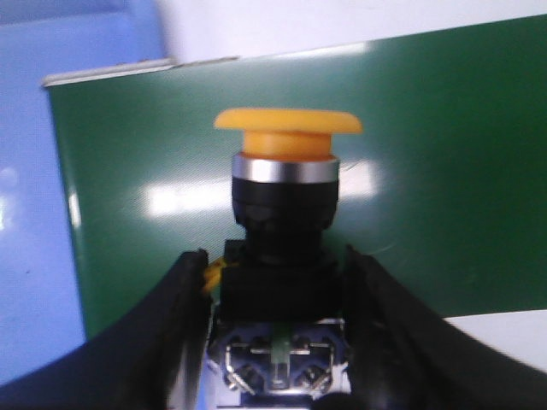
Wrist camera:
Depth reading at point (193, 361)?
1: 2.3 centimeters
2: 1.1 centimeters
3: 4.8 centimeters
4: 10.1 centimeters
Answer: 4
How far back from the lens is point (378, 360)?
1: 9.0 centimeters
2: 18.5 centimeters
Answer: 1
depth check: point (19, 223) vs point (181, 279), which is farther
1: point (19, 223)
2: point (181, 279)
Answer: 1
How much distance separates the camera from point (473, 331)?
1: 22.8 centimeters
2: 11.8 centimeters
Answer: 1
